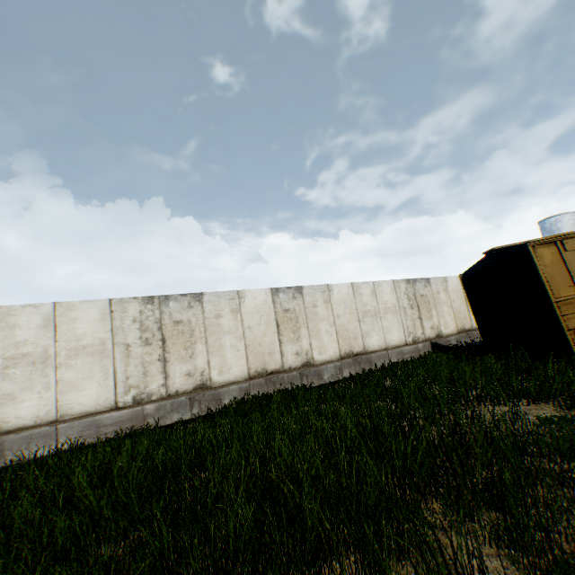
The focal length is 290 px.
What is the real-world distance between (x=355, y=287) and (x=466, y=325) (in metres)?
7.25

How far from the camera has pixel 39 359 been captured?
23.1 ft

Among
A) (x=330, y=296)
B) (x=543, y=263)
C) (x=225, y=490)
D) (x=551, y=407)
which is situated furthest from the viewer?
(x=330, y=296)

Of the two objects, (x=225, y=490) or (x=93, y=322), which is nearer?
(x=225, y=490)

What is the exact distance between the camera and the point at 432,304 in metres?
14.0

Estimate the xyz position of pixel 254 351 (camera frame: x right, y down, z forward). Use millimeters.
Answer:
(-1085, 2126, 9516)

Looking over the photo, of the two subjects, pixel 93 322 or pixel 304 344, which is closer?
pixel 93 322

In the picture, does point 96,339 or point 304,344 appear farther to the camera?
point 304,344

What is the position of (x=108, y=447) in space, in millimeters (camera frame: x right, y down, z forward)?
(-3587, 3210, 5754)

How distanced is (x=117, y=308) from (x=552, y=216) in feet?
176

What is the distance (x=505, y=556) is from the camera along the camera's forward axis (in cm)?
245

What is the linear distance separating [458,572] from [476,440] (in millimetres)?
1930

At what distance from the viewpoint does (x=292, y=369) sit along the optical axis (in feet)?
32.7

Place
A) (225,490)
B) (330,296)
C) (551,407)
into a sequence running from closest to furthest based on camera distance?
(225,490) < (551,407) < (330,296)

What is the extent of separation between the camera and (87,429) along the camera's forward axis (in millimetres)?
7160

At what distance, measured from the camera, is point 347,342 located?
11.2 meters

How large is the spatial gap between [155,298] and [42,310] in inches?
103

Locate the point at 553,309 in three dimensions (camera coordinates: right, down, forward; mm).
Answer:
(7043, 582, 7602)

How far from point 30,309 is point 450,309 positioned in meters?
16.4

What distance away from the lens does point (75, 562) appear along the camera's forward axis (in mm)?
2916

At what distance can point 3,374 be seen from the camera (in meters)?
6.71

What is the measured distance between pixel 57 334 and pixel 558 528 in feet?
31.4

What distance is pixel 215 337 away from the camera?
9039 mm
